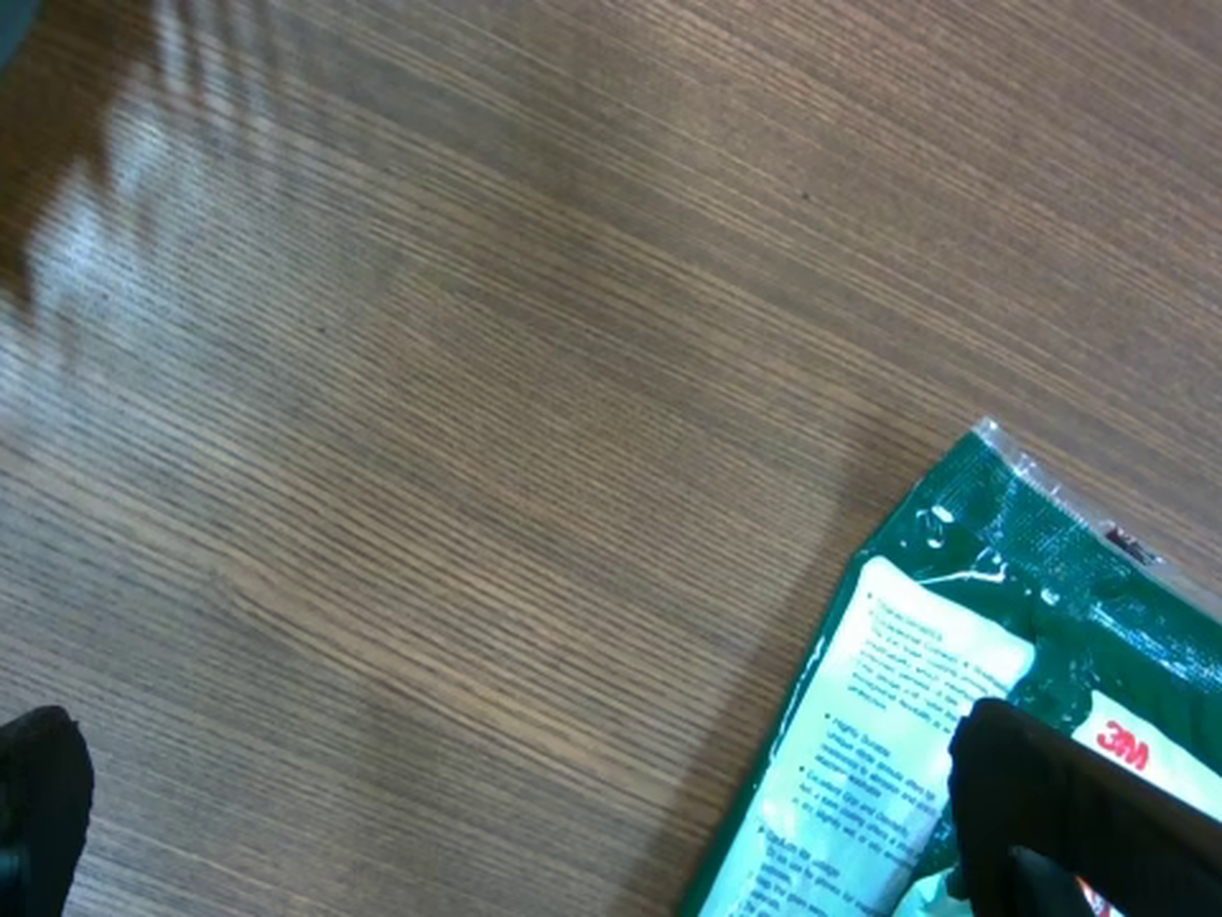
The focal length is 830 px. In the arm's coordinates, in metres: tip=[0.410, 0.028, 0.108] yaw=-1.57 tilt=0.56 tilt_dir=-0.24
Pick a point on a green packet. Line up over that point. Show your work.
Green packet: pixel (1004, 599)
Spot straight below the gripper: (449, 628)
Error right in the picture ≈ 0.151 m
Error up in the picture ≈ 0.008 m
Picture right, in the arm's axes = (cos(yaw), sin(yaw)) = (cos(-1.57), sin(-1.57)) = (0.001, -1.000)
Picture up, in the arm's axes = (-sin(yaw), cos(yaw)) = (1.000, 0.001)
Move = error right · picture right + error up · picture up = 0.151 · (0.001, -1.000) + 0.008 · (1.000, 0.001) = (0.008, -0.151) m
New position = tip + move = (0.410, 0.028) + (0.008, -0.151) = (0.418, -0.123) m
Length of the move = √(0.008² + (-0.151)²) = 0.151 m
Already lined up (within 0.02 m)? 0.151 ≥ 0.02, so no
